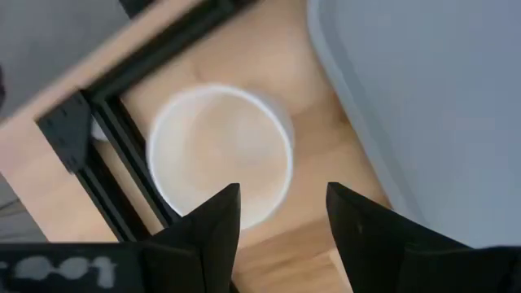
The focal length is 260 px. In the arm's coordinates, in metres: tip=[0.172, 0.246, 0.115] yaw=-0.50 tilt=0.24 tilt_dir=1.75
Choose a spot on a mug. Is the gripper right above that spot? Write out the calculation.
Mug: at (217, 155)
Going straight down, the gripper lands at: (295, 147)
Gap right in the picture ≈ -0.073 m
Gap up in the picture ≈ -0.009 m
Picture right, in the arm's axes = (cos(yaw), sin(yaw)) = (cos(-0.50), sin(-0.50)) = (0.878, -0.479)
Picture up, in the arm's axes = (-sin(yaw), cos(yaw)) = (0.479, 0.878)
Move = gap right · picture right + gap up · picture up = -0.073 · (0.878, -0.479) + (-0.009) · (0.479, 0.878) = (-0.068, 0.027) m
New position = tip + move = (0.172, 0.246) + (-0.068, 0.027) = (0.104, 0.273) m
Length of the move = √((-0.068)² + 0.027²) = 0.073 m
Lined up (within 0.02 m)? 0.073 ≥ 0.02, so no
